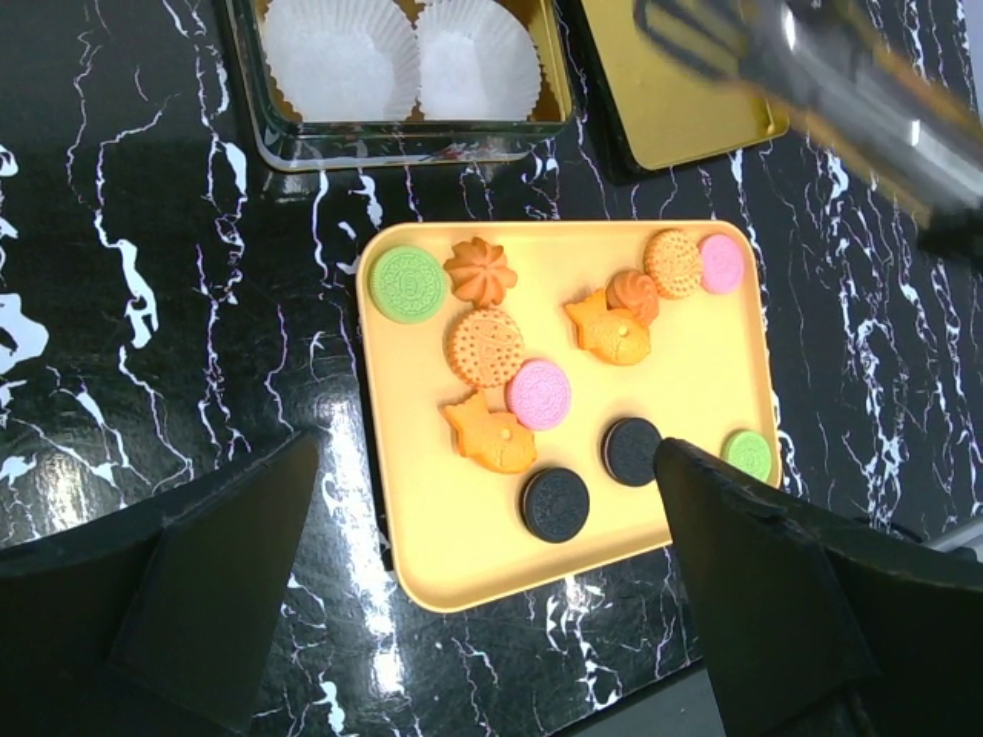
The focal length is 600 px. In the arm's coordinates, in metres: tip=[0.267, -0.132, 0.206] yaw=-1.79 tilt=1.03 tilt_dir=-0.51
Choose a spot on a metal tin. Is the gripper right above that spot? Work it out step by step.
Metal tin: pixel (398, 145)
Where the gripper would land: (330, 438)
Offset right in the picture ≈ 0.022 m
Offset up in the picture ≈ 0.154 m
Picture right, in the arm's axes = (cos(yaw), sin(yaw)) = (cos(-1.79), sin(-1.79)) = (-0.217, -0.976)
Picture up, in the arm's axes = (-sin(yaw), cos(yaw)) = (0.976, -0.217)
Move = offset right * picture right + offset up * picture up = 0.022 * (-0.217, -0.976) + 0.154 * (0.976, -0.217) = (0.146, -0.055) m
Target = tip + move = (0.267, -0.132) + (0.146, -0.055) = (0.413, -0.187) m
Distance to move = sqrt(0.146^2 + (-0.055)^2) = 0.156 m
Lined up (within 0.02 m)? 0.156 >= 0.02, so no
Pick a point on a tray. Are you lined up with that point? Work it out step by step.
Tray: pixel (446, 536)
Where the gripper would land: (330, 438)
Offset right in the picture ≈ 0.068 m
Offset up in the picture ≈ -0.057 m
Picture right, in the arm's axes = (cos(yaw), sin(yaw)) = (cos(-1.79), sin(-1.79)) = (-0.217, -0.976)
Picture up, in the arm's axes = (-sin(yaw), cos(yaw)) = (0.976, -0.217)
Move = offset right * picture right + offset up * picture up = 0.068 * (-0.217, -0.976) + (-0.057) * (0.976, -0.217) = (-0.070, -0.054) m
Target = tip + move = (0.267, -0.132) + (-0.070, -0.054) = (0.197, -0.186) m
Distance to move = sqrt((-0.070)^2 + (-0.054)^2) = 0.088 m
Lined up (within 0.02 m)? 0.088 >= 0.02, so no
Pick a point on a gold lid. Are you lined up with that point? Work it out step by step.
Gold lid: pixel (676, 91)
Where the gripper would land: (330, 438)
Offset right in the picture ≈ 0.244 m
Offset up in the picture ≈ 0.262 m
Picture right, in the arm's axes = (cos(yaw), sin(yaw)) = (cos(-1.79), sin(-1.79)) = (-0.217, -0.976)
Picture up, in the arm's axes = (-sin(yaw), cos(yaw)) = (0.976, -0.217)
Move = offset right * picture right + offset up * picture up = 0.244 * (-0.217, -0.976) + 0.262 * (0.976, -0.217) = (0.203, -0.295) m
Target = tip + move = (0.267, -0.132) + (0.203, -0.295) = (0.470, -0.427) m
Distance to move = sqrt(0.203^2 + (-0.295)^2) = 0.358 m
Lined up (within 0.02 m)? 0.358 >= 0.02, so no
